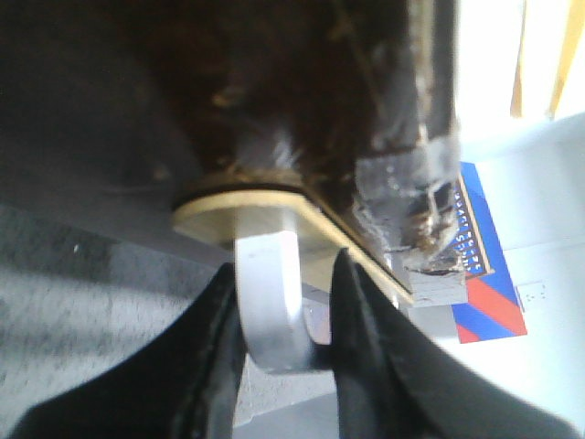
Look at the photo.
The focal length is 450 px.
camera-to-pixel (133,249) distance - 26.8 centimetres
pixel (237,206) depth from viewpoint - 9.3 centimetres
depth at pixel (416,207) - 12.6 centimetres
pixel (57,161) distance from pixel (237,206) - 3.4 centimetres
